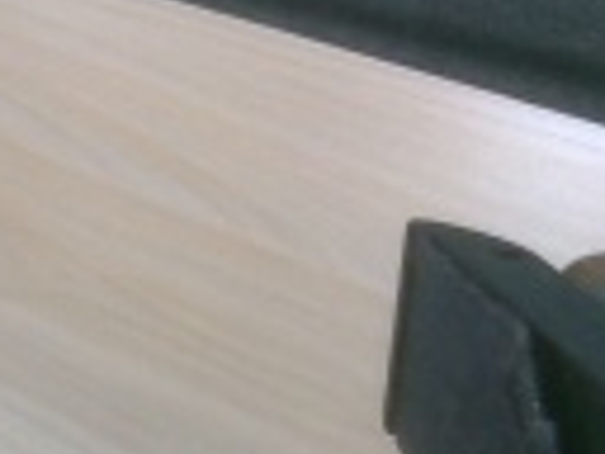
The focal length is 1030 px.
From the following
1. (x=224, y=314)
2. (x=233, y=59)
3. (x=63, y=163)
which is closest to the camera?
(x=224, y=314)

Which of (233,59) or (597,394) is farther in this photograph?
(233,59)

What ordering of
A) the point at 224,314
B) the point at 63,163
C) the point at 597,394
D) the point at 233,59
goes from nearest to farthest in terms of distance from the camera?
the point at 597,394
the point at 224,314
the point at 63,163
the point at 233,59

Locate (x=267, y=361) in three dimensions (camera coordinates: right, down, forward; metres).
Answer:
(-0.014, 0.047, 0.369)

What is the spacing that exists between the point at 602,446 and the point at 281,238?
332 millimetres

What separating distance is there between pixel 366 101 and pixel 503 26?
42.42 inches

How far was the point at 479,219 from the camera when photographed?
16.36 inches

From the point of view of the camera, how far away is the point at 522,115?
454 millimetres

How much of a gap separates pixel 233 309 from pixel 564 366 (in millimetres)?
306

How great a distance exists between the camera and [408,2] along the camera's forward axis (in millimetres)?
1523

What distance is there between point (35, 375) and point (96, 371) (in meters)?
0.022

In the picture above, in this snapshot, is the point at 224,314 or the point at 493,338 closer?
the point at 493,338

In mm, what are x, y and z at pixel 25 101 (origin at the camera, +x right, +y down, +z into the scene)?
(-125, -57, 455)

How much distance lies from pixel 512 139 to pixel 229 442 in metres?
0.179

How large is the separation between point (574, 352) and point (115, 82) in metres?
0.405

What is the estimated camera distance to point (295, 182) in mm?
425

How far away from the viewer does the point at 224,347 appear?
372mm

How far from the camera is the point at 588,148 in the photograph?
17.40 inches

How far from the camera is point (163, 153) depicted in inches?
17.10

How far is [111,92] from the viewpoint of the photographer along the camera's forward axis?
45.9cm

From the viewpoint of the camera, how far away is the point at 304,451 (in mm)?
346

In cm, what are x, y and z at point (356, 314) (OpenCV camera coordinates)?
(1.7, 3.1, 38.4)
